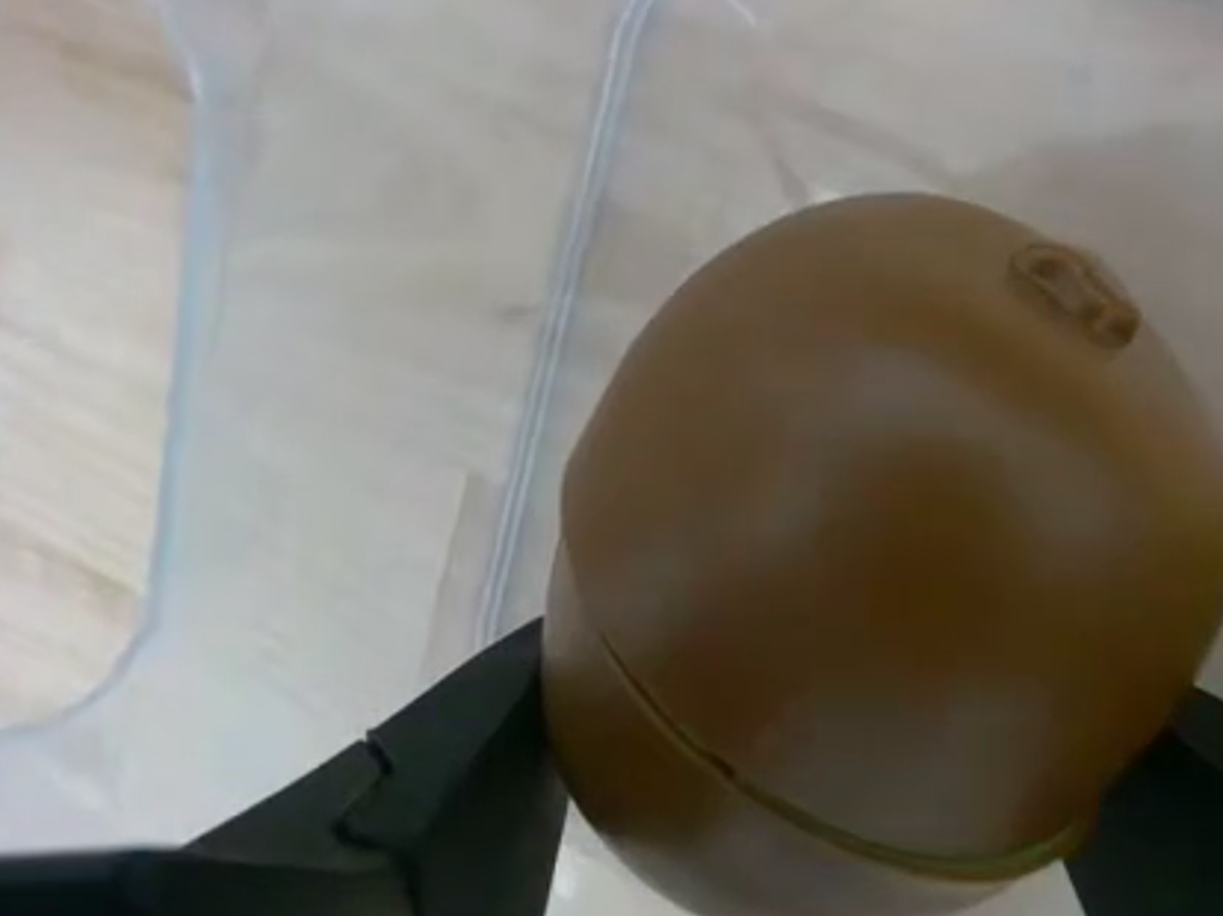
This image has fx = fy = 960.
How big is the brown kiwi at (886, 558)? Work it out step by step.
Real size: about 6.1 cm
Edges: (698, 911), (1054, 244)
Size in the image = sqrt((1054 - 698)^2 + (911 - 244)^2) = 756 px
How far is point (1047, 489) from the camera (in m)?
0.063
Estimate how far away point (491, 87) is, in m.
0.114
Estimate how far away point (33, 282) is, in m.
0.145
